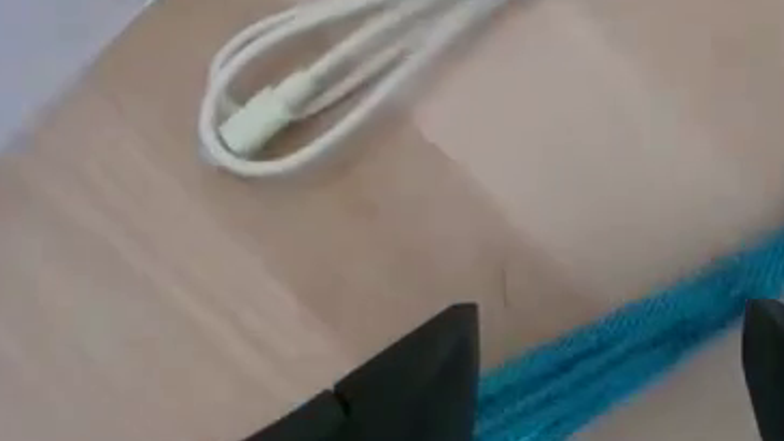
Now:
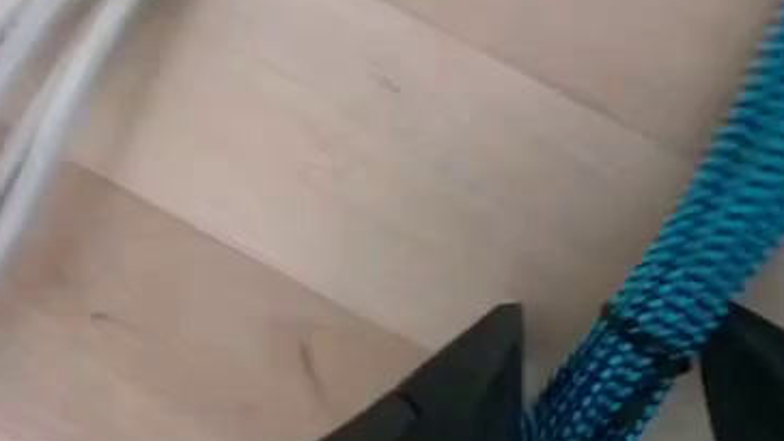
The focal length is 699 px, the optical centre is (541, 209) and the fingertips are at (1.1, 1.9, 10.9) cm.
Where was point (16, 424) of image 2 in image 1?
[281, 262]
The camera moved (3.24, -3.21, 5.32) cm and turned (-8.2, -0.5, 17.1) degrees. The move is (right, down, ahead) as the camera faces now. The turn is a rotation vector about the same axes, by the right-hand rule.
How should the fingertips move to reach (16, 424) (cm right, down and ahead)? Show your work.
Same point in image 1: (281, 262)
Lens distortion: small
With the camera's turn undone = (281, 262) rotated by (8.2, 0.5, -17.1) degrees = (302, 236)
Parallax in x = 302 - 16 = 286 px
Pixels from centre = 302 - 541 = -239 px
Depth = (focal length * move right - pixels from centre * move ahead) / parallax = (699 * 3.24 - (-239) * 5.32) / 286 = (2264.76 - (-1271.48)) / 286 = 3536.24 / 286 = 12.4 cm
Right of the camera ~ -9.5 cm
Down from the camera ~ 3.8 cm
From the fingertips = (right, down, depth) - fingertips = (-9.5, 3.8, 12.4) - (1.1, 1.9, 10.9) = (-10.6, 1.9, 1.5) cm
Between the fingers? no
